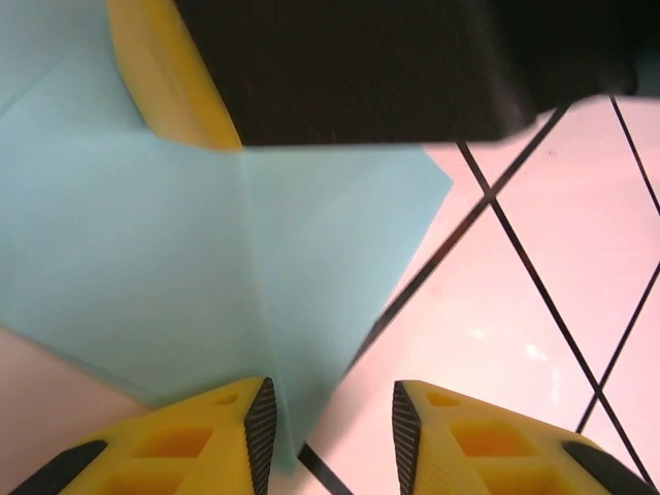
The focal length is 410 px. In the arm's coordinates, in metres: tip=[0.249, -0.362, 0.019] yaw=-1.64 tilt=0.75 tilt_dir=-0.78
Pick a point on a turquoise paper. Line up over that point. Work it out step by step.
Turquoise paper: at (184, 270)
Where the gripper would land: (312, 388)
Gap right in the image ≈ -0.032 m
Gap up in the image ≈ 0.029 m
Image right, in the arm's axes = (cos(yaw), sin(yaw)) = (cos(-1.64), sin(-1.64)) = (-0.069, -0.998)
Image up, in the arm's axes = (-sin(yaw), cos(yaw)) = (0.998, -0.069)
Move = gap right × image right + gap up × image up = -0.032 × (-0.069, -0.998) + 0.029 × (0.998, -0.069) = (0.031, 0.030) m
New position = tip + move = (0.249, -0.362) + (0.031, 0.030) = (0.280, -0.332) m
Distance to move = √(0.031² + 0.030²) = 0.043 m
Already lined up (within 0.02 m)? 0.043 ≥ 0.02, so no
